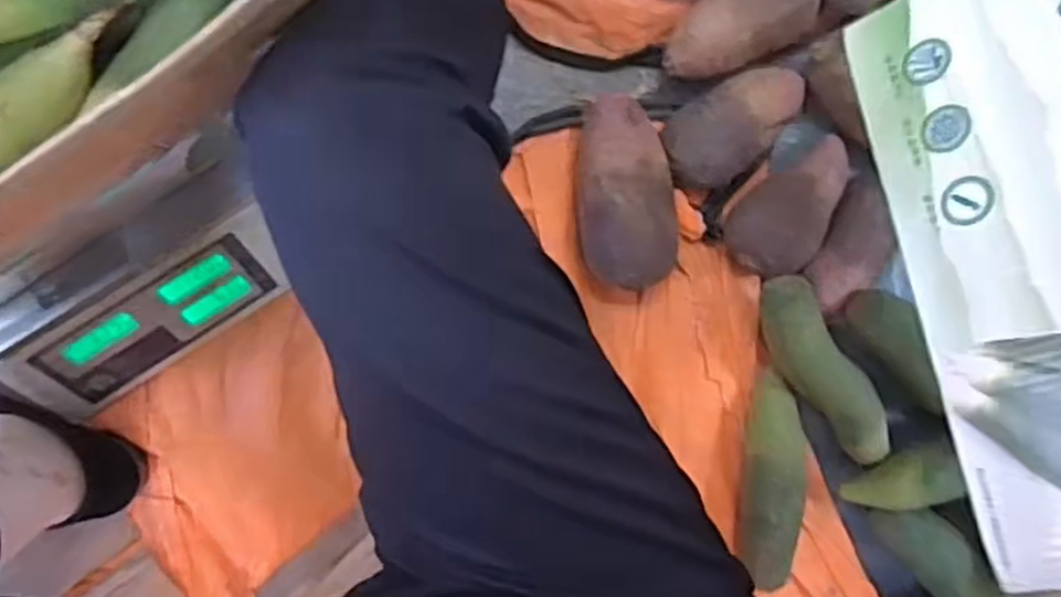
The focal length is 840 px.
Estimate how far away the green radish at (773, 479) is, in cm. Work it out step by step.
Endpoints: (780, 377), (764, 591)
Real span ~ 19.5 cm
Span in the image = sqrt((780 - 764)**2 + (591 - 377)**2) = 215 px
Depth = focal length * real span / span in the image = 840 * 19.5 / 215 = 76.2 cm
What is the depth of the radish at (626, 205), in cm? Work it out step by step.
Endpoints: (613, 94), (634, 293)
Real span ~ 17.0 cm
Span in the image = sqrt((634 - 613)**2 + (293 - 94)**2) = 200 px
Depth = focal length * real span / span in the image = 840 * 17.0 / 200 = 71.4 cm
